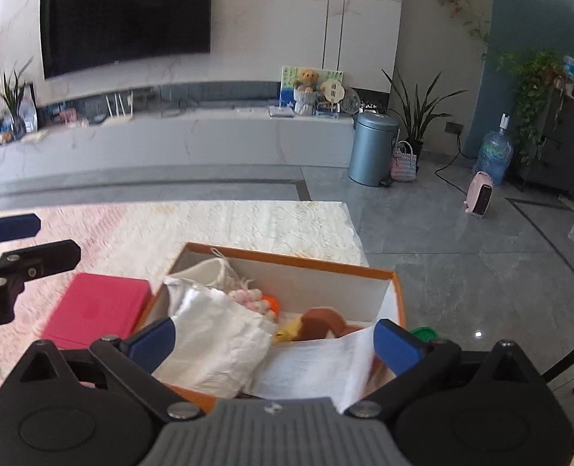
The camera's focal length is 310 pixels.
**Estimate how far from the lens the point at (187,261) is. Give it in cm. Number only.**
41

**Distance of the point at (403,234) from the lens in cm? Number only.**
141

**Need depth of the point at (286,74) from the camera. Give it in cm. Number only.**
178

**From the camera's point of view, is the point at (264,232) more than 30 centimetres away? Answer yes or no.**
Yes

